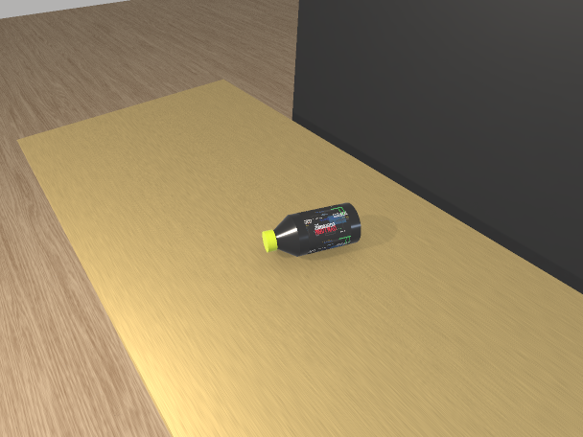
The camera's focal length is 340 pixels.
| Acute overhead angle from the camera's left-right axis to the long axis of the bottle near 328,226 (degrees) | 20 |
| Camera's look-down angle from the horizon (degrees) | 45 |
